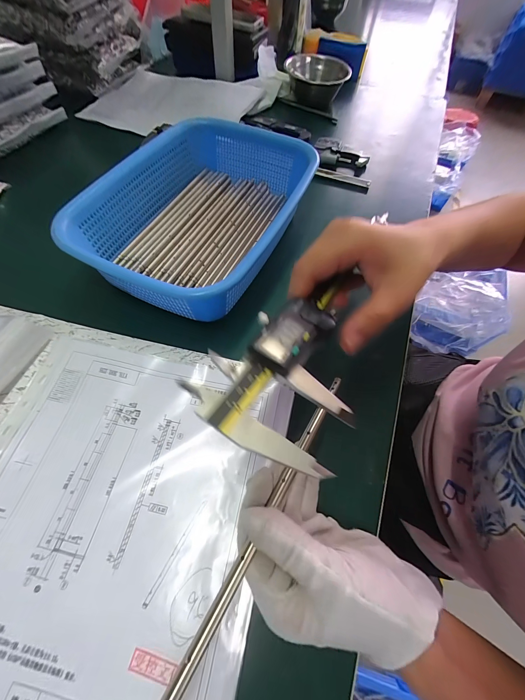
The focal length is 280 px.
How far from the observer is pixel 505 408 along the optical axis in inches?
8.23

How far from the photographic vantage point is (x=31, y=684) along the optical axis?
0.169 metres

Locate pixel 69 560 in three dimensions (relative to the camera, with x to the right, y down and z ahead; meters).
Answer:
(-0.140, 0.152, 0.199)

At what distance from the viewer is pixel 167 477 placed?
8.84 inches

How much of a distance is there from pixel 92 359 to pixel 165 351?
0.067 metres

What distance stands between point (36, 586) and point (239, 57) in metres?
0.791

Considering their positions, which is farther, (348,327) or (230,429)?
(348,327)

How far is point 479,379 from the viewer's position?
0.329m

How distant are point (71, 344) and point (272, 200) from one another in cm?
31.5

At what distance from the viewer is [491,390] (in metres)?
0.231

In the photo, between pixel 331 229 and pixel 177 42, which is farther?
pixel 177 42

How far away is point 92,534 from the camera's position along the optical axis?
0.207m

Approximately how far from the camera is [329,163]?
44.6 centimetres

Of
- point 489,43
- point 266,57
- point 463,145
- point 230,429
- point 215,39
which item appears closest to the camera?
point 230,429

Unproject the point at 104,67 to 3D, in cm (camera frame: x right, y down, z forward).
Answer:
(-27.9, -49.8, 48.7)

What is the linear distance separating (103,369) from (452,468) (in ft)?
1.205

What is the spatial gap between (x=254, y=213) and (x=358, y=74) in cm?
51.8

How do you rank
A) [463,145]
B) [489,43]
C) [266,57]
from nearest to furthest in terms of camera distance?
[266,57] → [463,145] → [489,43]

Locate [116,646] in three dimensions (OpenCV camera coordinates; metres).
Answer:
(-0.094, 0.191, 0.178)

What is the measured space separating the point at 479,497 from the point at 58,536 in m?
0.330

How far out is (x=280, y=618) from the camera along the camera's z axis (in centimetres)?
14.9

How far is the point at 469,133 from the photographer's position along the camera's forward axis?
5.067 ft

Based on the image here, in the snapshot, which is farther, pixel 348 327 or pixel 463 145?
pixel 463 145
